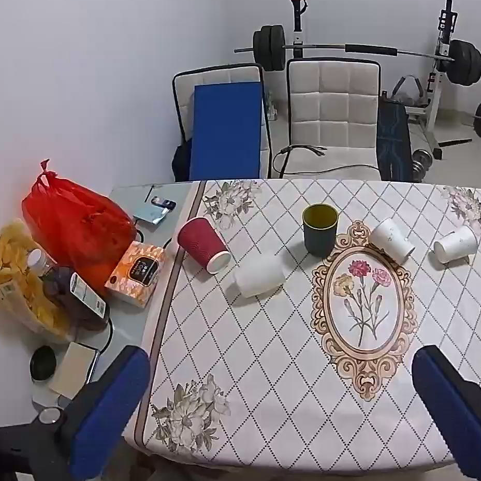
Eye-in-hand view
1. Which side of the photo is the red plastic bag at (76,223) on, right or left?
left
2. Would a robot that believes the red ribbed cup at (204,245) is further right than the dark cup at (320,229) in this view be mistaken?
yes
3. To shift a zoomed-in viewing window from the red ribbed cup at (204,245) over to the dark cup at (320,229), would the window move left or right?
right
